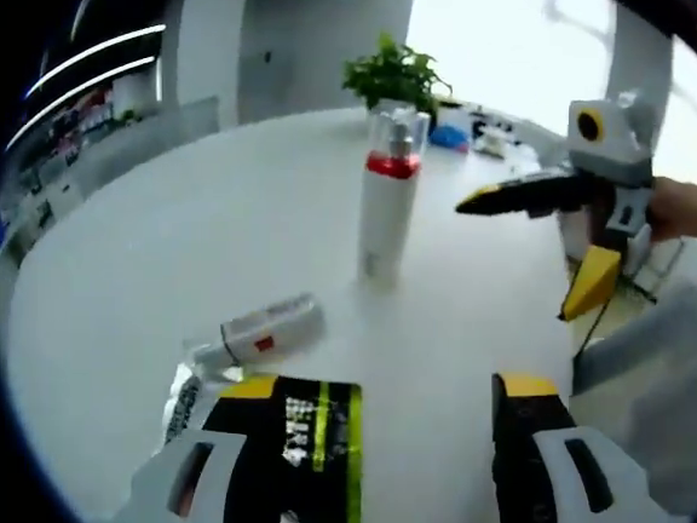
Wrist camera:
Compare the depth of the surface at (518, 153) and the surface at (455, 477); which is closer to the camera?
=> the surface at (455, 477)
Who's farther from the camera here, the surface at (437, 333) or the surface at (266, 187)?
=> the surface at (266, 187)
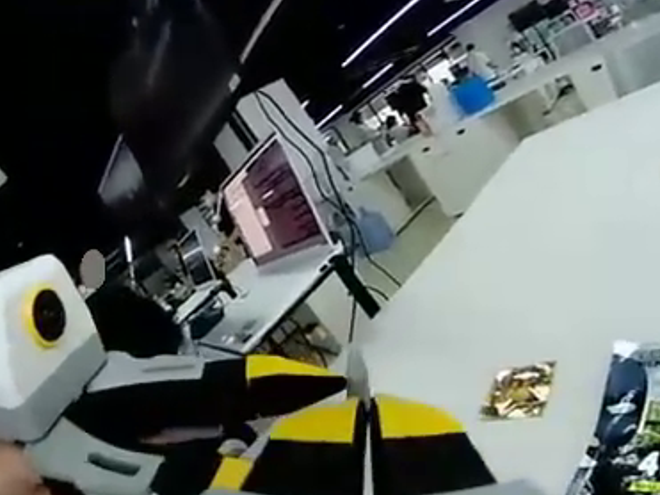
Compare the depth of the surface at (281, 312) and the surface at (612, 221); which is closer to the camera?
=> the surface at (612, 221)
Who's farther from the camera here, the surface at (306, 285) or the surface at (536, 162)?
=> the surface at (536, 162)
